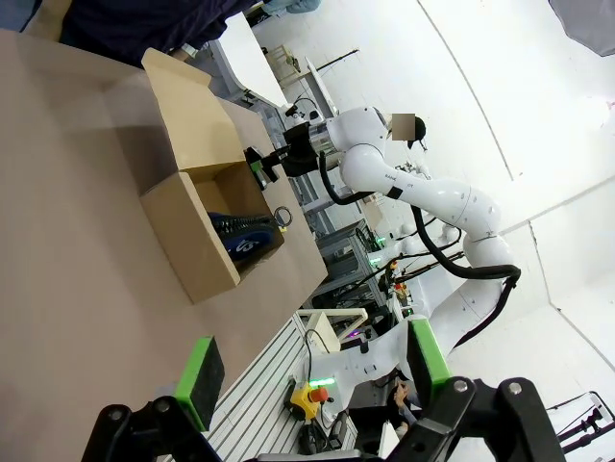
Kindly provide the distance between the surface at (525, 354) and the box at (186, 240). Report lengths in m. Round it.
Answer: 4.0 m
Which lies at the greater depth: the surface at (246, 267) or the box at (186, 240)?
Answer: the surface at (246, 267)
Checking: how far is the surface at (491, 333) from my camera right now? Report lengths in m. Round it.
Answer: 4.1 m
i need the depth for the surface at (525, 354)
Report lengths in m. Round it.
Answer: 3.2 m
Compute the depth difference, the surface at (321, 135) minus the surface at (146, 136). Report lengths in m. Round it.
Answer: 0.3 m
Estimate depth: the surface at (497, 355). Report lengths in m. Round it.
Answer: 3.5 m
